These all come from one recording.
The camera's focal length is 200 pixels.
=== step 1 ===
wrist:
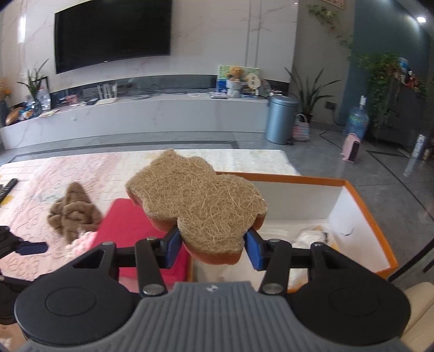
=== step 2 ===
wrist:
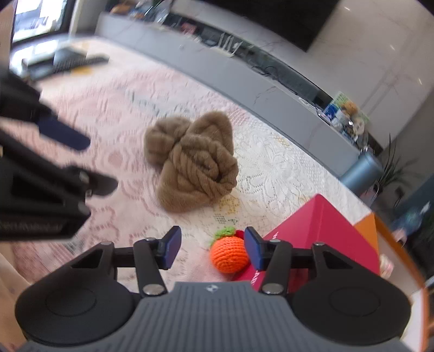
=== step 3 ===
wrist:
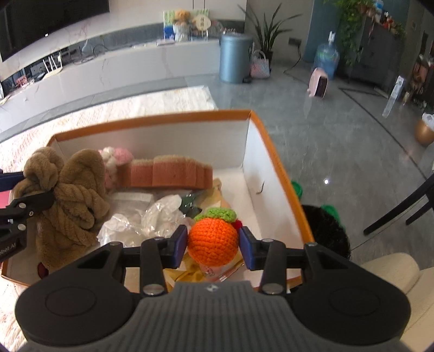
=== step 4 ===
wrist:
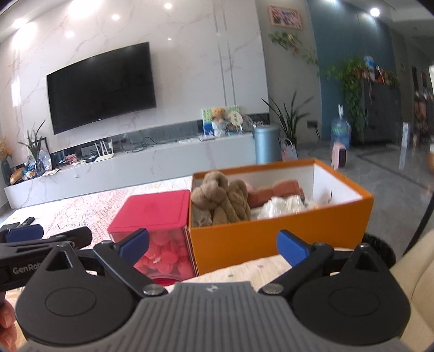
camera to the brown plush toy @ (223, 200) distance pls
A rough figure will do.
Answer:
Depth: 0.3 meters.
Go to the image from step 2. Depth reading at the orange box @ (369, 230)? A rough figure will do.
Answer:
0.2 meters or so.
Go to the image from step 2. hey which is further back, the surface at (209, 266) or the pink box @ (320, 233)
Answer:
The surface at (209, 266), I'd say.
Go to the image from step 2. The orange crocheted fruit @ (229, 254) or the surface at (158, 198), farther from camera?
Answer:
Farther: the surface at (158, 198)
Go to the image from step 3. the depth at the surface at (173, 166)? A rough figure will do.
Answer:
I'd estimate 0.2 meters.
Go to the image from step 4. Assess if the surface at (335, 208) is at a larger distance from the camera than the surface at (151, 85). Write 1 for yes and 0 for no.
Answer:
0
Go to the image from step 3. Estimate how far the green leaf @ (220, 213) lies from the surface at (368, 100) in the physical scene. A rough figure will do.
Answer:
~2.4 meters
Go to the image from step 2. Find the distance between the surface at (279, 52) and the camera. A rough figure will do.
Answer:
I'd say 1.4 meters.
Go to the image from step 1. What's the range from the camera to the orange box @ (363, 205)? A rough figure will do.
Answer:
About 0.3 meters from the camera.
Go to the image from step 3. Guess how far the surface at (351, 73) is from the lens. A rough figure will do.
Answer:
I'd say 1.7 meters.
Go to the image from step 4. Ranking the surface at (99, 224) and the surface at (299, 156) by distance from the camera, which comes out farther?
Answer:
The surface at (299, 156) is deeper.
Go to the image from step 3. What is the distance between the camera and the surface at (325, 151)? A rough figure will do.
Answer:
Maybe 1.0 meters.
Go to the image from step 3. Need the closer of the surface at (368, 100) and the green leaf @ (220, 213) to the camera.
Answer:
The green leaf @ (220, 213) is in front.
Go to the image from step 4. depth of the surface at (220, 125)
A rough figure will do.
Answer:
It's roughly 1.9 meters from the lens.
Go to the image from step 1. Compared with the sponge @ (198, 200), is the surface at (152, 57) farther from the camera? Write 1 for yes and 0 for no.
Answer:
1
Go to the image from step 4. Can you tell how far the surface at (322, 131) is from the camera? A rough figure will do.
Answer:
Approximately 2.3 meters.
